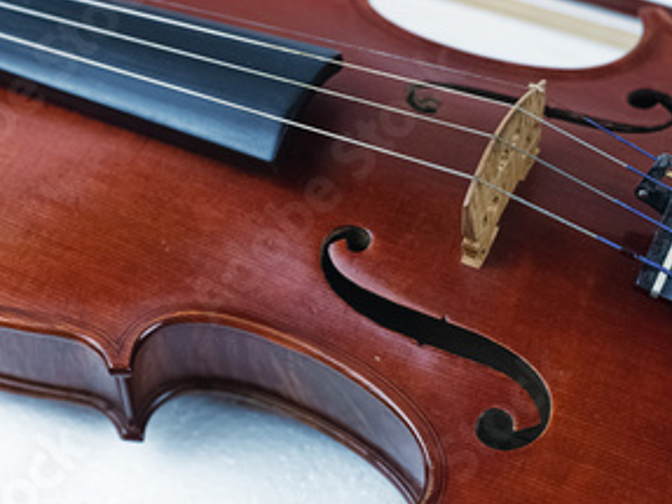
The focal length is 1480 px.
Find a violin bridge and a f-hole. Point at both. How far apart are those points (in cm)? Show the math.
Violin bridge: pixel (502, 174), depth ~ 30.2 cm
F-hole: pixel (551, 111), depth ~ 32.8 cm
Difference across the image ~ 2.0 cm
Depth difference = 32.8 - 30.2 = 2.6 cm
Total distance = sqrt(difference across the image**2 + depth difference**2) = sqrt(2.0**2 + 2.6**2) = 3.3 cm
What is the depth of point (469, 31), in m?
0.409
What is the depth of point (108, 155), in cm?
32.6
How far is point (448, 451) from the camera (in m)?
0.283
